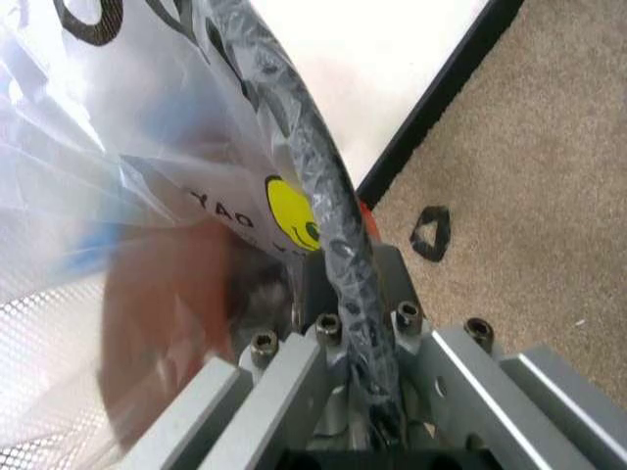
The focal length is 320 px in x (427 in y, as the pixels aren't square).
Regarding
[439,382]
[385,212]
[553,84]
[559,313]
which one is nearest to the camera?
[439,382]

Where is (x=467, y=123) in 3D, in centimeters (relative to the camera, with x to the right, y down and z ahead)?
(23.7, -13.0, 47.7)

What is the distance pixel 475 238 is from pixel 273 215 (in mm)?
352

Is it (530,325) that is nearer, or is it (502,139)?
(530,325)

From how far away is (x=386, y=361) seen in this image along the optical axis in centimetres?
8.5

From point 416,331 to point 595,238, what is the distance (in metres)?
0.366

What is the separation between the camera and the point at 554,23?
430 mm

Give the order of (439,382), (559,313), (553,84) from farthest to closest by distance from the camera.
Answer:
1. (553,84)
2. (559,313)
3. (439,382)

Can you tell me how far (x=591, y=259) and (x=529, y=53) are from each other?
0.779 feet

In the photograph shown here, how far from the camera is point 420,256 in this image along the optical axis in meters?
0.474

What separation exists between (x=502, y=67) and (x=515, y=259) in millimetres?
226

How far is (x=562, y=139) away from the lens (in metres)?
0.385

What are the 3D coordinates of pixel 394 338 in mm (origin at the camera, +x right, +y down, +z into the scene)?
(23, 21, 89)

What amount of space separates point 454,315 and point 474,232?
89 millimetres

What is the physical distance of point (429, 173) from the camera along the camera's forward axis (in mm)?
499

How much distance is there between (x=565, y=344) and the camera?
0.330m

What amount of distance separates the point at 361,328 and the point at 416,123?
47.1 centimetres

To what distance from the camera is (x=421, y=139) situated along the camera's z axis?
520 mm

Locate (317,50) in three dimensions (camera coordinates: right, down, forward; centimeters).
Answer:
(0.9, -17.7, 39.7)

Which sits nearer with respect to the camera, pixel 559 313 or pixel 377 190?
pixel 559 313

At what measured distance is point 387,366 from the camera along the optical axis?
0.085m

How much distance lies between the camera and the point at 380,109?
47.0cm

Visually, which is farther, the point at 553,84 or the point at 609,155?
the point at 553,84
